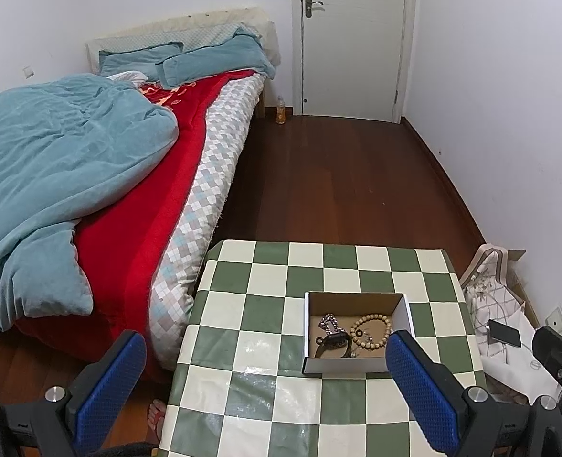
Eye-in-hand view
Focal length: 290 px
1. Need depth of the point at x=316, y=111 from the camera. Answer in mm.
Approx. 2307 millimetres
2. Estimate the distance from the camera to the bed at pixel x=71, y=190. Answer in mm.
Approx. 569 millimetres
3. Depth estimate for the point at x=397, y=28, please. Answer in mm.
Approx. 1732 millimetres
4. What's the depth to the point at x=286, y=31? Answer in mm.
Approx. 1836 millimetres
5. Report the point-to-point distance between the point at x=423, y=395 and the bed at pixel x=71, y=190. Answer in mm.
Approx. 752 millimetres
